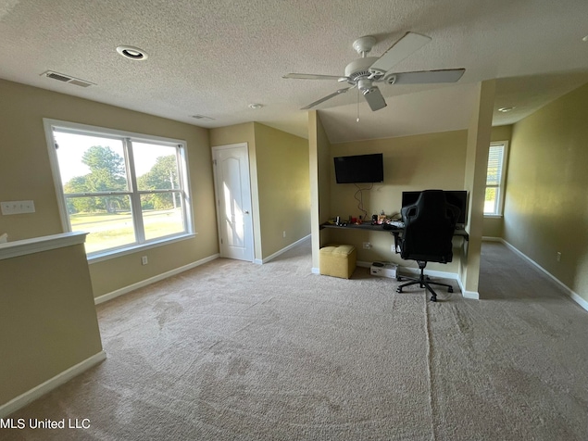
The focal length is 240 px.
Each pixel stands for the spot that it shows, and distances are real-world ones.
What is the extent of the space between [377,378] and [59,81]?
390 centimetres

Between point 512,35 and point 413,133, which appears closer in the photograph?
point 512,35

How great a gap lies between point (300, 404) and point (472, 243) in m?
2.61

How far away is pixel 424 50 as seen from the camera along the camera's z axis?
196 centimetres

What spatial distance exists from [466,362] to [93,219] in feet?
13.8

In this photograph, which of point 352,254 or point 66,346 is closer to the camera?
point 66,346

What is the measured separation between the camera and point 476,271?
9.34 ft

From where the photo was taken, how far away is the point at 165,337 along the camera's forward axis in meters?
2.29

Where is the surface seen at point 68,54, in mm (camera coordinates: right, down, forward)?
(-1759, -1298, 1885)

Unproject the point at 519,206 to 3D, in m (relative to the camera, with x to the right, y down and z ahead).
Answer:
(4.12, -0.26, 4.40)

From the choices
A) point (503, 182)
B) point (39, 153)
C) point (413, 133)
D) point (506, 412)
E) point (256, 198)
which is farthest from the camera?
point (503, 182)

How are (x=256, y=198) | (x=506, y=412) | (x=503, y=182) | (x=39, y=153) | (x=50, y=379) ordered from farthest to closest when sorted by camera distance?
1. (x=503, y=182)
2. (x=256, y=198)
3. (x=39, y=153)
4. (x=50, y=379)
5. (x=506, y=412)

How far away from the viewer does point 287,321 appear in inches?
98.6

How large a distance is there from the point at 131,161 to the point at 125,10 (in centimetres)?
239

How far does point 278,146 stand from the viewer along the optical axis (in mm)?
4702

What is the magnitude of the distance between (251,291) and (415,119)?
3227mm

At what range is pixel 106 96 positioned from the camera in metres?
2.82

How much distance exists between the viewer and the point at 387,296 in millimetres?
2948

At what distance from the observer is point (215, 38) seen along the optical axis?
5.66 feet

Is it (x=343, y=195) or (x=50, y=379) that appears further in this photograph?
(x=343, y=195)

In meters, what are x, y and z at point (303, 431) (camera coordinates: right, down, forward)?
(0.05, 1.22, 1.38)

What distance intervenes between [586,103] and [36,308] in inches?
214

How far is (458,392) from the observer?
5.26 ft
